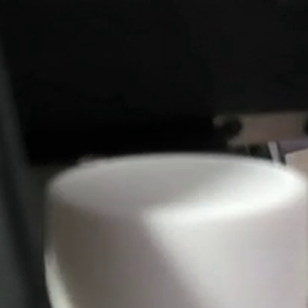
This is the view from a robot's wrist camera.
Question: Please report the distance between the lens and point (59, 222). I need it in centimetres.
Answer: 7.7 cm.

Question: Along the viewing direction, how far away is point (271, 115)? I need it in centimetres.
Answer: 14.0 cm.

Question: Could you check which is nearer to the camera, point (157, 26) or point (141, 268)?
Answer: Point (141, 268).

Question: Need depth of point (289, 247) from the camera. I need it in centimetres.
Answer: 7.3 cm.

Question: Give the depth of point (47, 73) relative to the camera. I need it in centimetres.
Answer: 10.7 cm.

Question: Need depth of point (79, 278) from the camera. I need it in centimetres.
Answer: 7.2 cm.

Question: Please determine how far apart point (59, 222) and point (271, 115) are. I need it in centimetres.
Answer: 7.2 cm.

